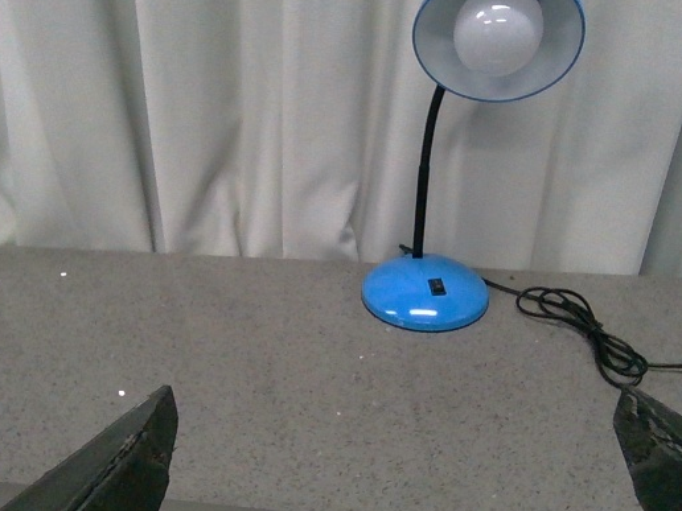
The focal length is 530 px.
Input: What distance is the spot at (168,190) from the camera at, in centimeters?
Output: 64.4 centimeters
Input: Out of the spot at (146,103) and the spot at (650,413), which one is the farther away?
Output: the spot at (146,103)
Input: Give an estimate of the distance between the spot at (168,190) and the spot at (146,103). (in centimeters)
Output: 10.2 centimeters
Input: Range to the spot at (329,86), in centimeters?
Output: 56.0 centimeters
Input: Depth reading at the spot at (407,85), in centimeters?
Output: 56.6 centimeters
